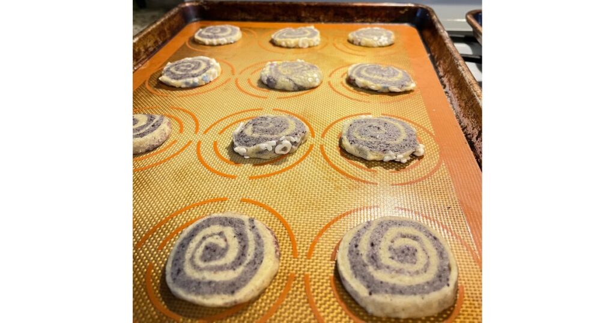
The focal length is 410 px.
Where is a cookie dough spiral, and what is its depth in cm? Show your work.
Pixel: (397, 268)
Edges: (339, 247), (456, 289)
Apparent size = sqrt((456 - 339)^2 + (289 - 247)^2) = 124 px
True size: about 5.6 cm
Depth = focal length * true size / apparent size = 410 * 5.6 / 124 = 18.5 cm
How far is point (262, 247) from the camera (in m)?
0.197
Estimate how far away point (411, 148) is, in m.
0.250
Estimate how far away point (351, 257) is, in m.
0.191
